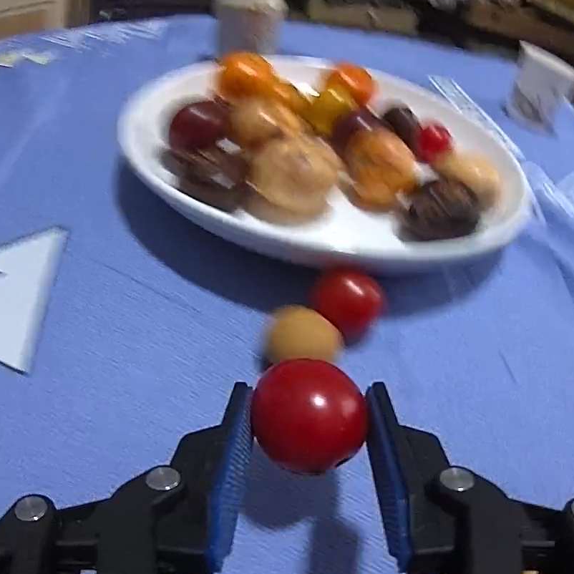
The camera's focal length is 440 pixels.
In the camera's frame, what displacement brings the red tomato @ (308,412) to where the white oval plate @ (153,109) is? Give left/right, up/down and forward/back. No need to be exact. Left: 10cm, up: 15cm, forward: 15cm
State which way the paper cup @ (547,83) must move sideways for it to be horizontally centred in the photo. Left
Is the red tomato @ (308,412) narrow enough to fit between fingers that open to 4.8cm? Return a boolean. True
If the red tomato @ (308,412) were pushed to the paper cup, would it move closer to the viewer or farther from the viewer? Farther
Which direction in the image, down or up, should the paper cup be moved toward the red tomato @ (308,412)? Down
